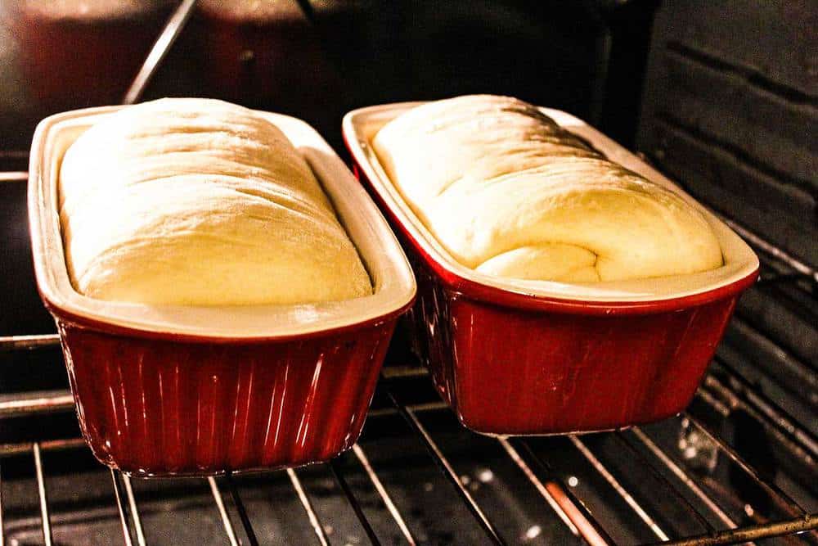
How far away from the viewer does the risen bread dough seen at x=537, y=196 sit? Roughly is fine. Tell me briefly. Looks like 54 centimeters.
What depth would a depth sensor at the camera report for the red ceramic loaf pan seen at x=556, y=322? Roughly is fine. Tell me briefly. Around 51 centimeters.
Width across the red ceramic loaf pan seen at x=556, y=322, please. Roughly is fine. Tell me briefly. Probably around 12 centimeters.
